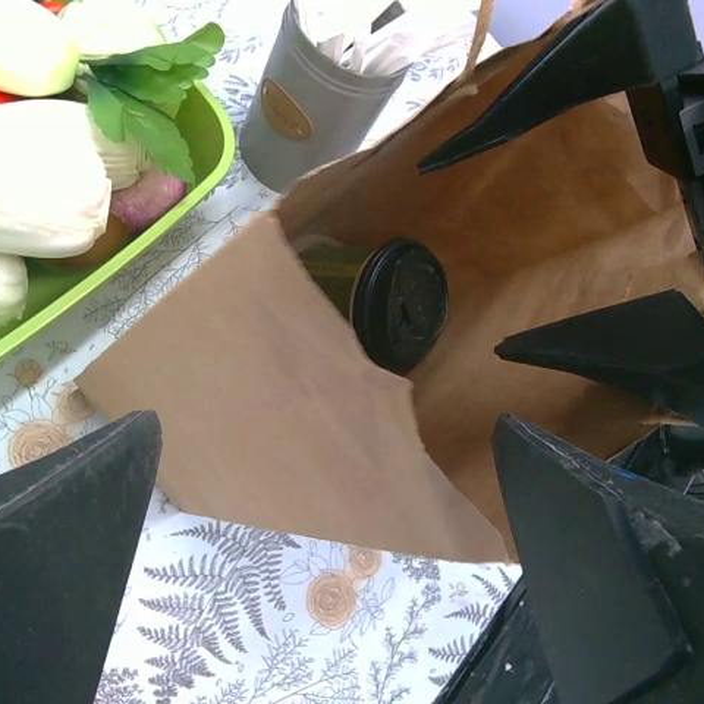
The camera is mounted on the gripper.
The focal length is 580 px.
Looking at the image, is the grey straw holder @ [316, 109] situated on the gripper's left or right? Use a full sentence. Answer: The grey straw holder @ [316, 109] lies to the gripper's left.
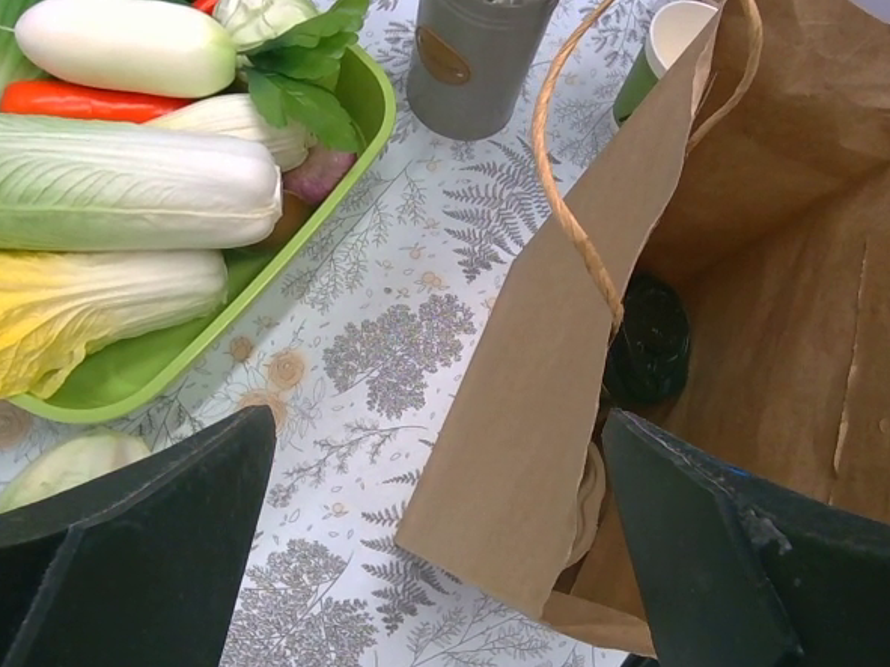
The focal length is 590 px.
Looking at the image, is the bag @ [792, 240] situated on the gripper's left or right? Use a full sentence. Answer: The bag @ [792, 240] lies to the gripper's right.
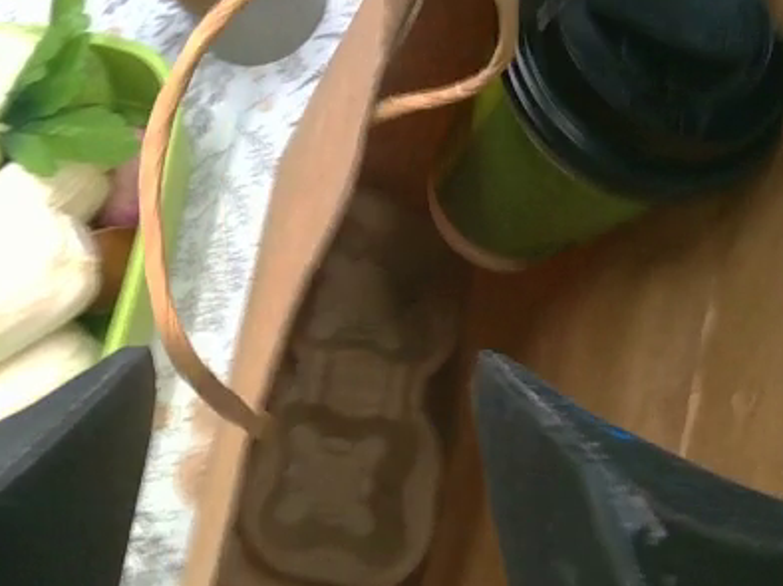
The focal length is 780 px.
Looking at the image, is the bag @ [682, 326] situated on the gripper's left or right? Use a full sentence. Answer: The bag @ [682, 326] lies to the gripper's right.
